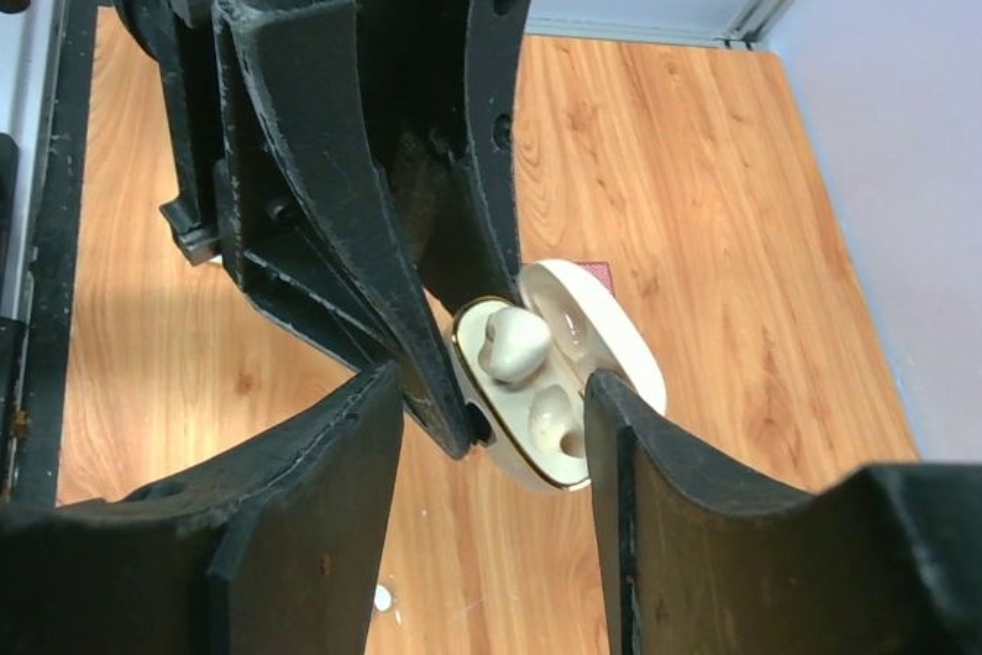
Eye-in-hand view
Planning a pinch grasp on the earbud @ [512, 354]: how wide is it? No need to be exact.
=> Around 16 mm across.
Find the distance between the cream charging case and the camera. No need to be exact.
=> That's 154 mm.
